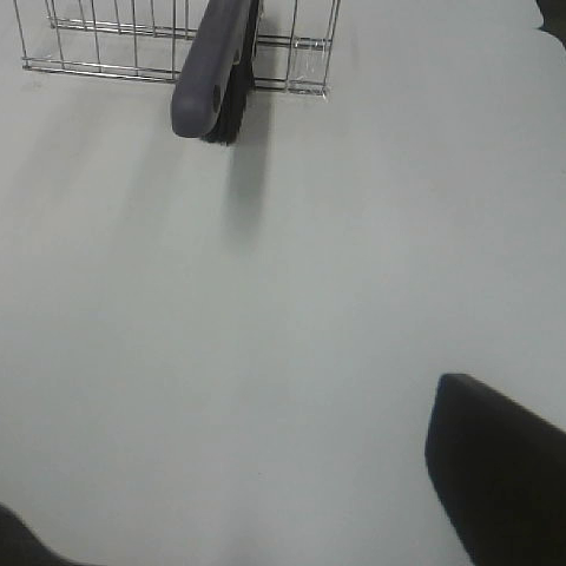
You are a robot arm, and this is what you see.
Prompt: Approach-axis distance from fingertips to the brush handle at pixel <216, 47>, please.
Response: It's 29.7 centimetres.

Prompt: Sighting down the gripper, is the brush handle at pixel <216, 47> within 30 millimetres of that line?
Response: No

